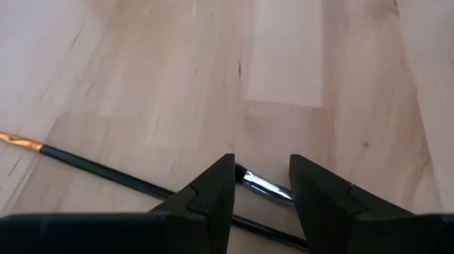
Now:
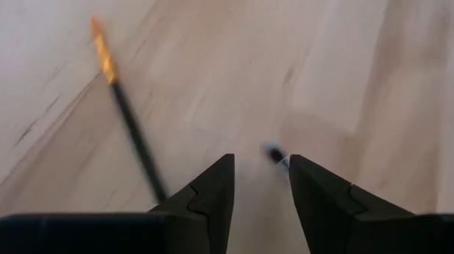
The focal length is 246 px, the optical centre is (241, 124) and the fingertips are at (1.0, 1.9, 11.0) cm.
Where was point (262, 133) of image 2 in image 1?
[225, 132]
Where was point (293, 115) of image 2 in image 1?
[252, 104]
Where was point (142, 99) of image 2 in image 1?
[98, 139]
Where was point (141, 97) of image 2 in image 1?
[97, 138]
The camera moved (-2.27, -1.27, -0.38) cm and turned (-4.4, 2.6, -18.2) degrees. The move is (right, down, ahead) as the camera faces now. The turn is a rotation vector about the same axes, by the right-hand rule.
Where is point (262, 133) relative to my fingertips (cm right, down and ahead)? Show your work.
In image 1: (225, 132)
Lens distortion: small
Without the rotation = (225, 132) rotated by (4.4, -2.6, 18.2) degrees = (215, 106)
Parallax in x = 215 - 262 = -47 px
Pixels from centre = 215 - 241 = -26 px
Depth = (focal length * move right - pixels from centre * move ahead) / parallax = (246 * (-2.27) - (-26) * (-0.38)) / (-47) = (-558.42 - 9.88) / (-47) = -568.3 / (-47) = 12.1 cm
Right of the camera = (x - centre x) * depth / focal length = (262 - 241) * 12.1 / 246 = 1.0 cm
Down from the camera = (y - centre y) * depth / focal length = (133 - 124) * 12.1 / 246 = 0.4 cm
From the fingertips = (right, down, depth) - fingertips = (1.0, 0.4, 12.1) - (1.0, 1.9, 11.0) = (0.0, -1.5, 1.1) cm
Between the fingers? no
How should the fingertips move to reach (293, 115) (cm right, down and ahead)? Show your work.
In image 1: (252, 104)
Lens distortion: small
Without the rotation = (252, 104) rotated by (4.4, -2.6, 18.2) degrees = (250, 88)
Parallax in x = 250 - 293 = -43 px
Pixels from centre = 250 - 241 = 9 px
Depth = (focal length * move right - pixels from centre * move ahead) / parallax = (246 * (-2.27) - 9 * (-0.38)) / (-43) = (-558.42 - (-3.42)) / (-43) = -555 / (-43) = 12.9 cm
Right of the camera = (x - centre x) * depth / focal length = (293 - 241) * 12.9 / 246 = 2.7 cm
Down from the camera = (y - centre y) * depth / focal length = (115 - 124) * 12.9 / 246 = -0.5 cm
From the fingertips = (right, down, depth) - fingertips = (2.7, -0.5, 12.9) - (1.0, 1.9, 11.0) = (1.7, -2.4, 1.9) cm
Between the fingers? no
